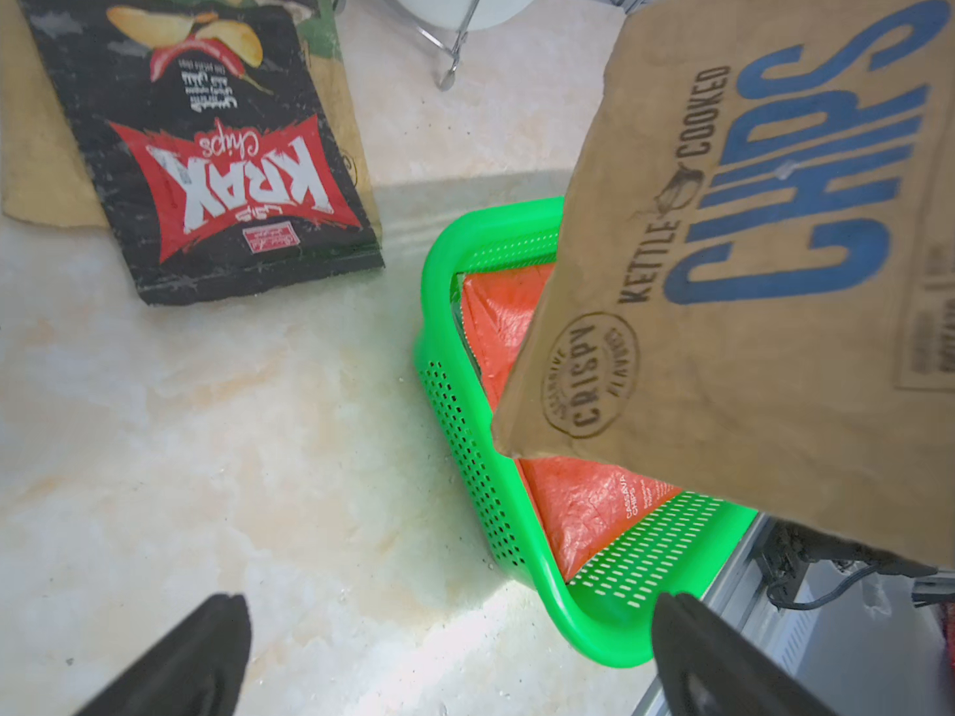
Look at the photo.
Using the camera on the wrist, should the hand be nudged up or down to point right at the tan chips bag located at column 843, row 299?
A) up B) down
A) up
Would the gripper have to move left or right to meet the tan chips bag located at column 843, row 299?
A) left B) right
B) right
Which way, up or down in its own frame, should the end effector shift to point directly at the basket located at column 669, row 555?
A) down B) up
A) down
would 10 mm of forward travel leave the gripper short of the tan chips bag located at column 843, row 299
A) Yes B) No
A) Yes
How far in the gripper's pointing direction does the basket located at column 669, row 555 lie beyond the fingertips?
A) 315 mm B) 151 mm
B) 151 mm
